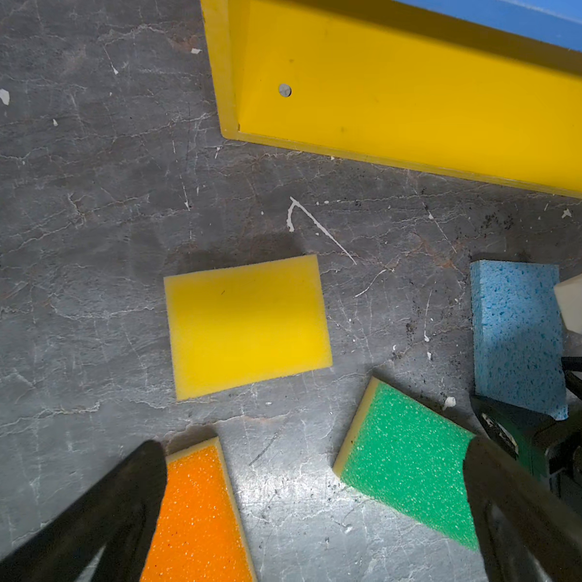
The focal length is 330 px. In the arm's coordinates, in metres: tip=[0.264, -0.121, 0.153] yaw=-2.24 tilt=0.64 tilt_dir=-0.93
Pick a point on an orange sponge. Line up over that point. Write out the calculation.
Orange sponge: at (199, 548)
Spot straight below the gripper: (275, 384)
Error right in the image ≈ -0.046 m
Error up in the image ≈ -0.087 m
Image right, in the arm's axes = (cos(yaw), sin(yaw)) = (cos(-2.24), sin(-2.24)) = (-0.620, -0.784)
Image up, in the arm's axes = (-sin(yaw), cos(yaw)) = (0.784, -0.620)
Move = error right × image right + error up × image up = -0.046 × (-0.620, -0.784) + (-0.087) × (0.784, -0.620) = (-0.040, 0.090) m
Target = tip + move = (0.264, -0.121) + (-0.040, 0.090) = (0.224, -0.031) m
Distance to move = √((-0.040)² + 0.090²) = 0.098 m
Lined up before moving (within 0.02 m)? 0.098 ≥ 0.02, so no
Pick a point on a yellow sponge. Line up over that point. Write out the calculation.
Yellow sponge: at (247, 318)
Spot straight below the gripper: (275, 384)
Error right in the image ≈ -0.020 m
Error up in the image ≈ 0.043 m
Image right, in the arm's axes = (cos(yaw), sin(yaw)) = (cos(-2.24), sin(-2.24)) = (-0.620, -0.784)
Image up, in the arm's axes = (-sin(yaw), cos(yaw)) = (0.784, -0.620)
Move = error right × image right + error up × image up = -0.020 × (-0.620, -0.784) + 0.043 × (0.784, -0.620) = (0.046, -0.011) m
Target = tip + move = (0.264, -0.121) + (0.046, -0.011) = (0.310, -0.132) m
Distance to move = √(0.046² + (-0.011)²) = 0.047 m
Lined up before moving (within 0.02 m)? 0.047 ≥ 0.02, so no
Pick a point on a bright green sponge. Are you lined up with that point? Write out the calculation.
Bright green sponge: at (402, 453)
Spot straight below the gripper: (275, 384)
Error right in the image ≈ 0.087 m
Error up in the image ≈ -0.044 m
Image right, in the arm's axes = (cos(yaw), sin(yaw)) = (cos(-2.24), sin(-2.24)) = (-0.620, -0.784)
Image up, in the arm's axes = (-sin(yaw), cos(yaw)) = (0.784, -0.620)
Move = error right × image right + error up × image up = 0.087 × (-0.620, -0.784) + (-0.044) × (0.784, -0.620) = (-0.088, -0.041) m
Target = tip + move = (0.264, -0.121) + (-0.088, -0.041) = (0.176, -0.162) m
Distance to move = √((-0.088)² + (-0.041)²) = 0.097 m
Lined up (within 0.02 m)? 0.097 ≥ 0.02, so no
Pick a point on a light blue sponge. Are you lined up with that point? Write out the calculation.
Light blue sponge: at (516, 312)
Spot straight below the gripper: (275, 384)
Error right in the image ≈ 0.191 m
Error up in the image ≈ 0.048 m
Image right, in the arm's axes = (cos(yaw), sin(yaw)) = (cos(-2.24), sin(-2.24)) = (-0.620, -0.784)
Image up, in the arm's axes = (-sin(yaw), cos(yaw)) = (0.784, -0.620)
Move = error right × image right + error up × image up = 0.191 × (-0.620, -0.784) + 0.048 × (0.784, -0.620) = (-0.081, -0.180) m
Target = tip + move = (0.264, -0.121) + (-0.081, -0.180) = (0.183, -0.301) m
Distance to move = √((-0.081)² + (-0.180)²) = 0.197 m
Lined up (within 0.02 m)? 0.197 ≥ 0.02, so no
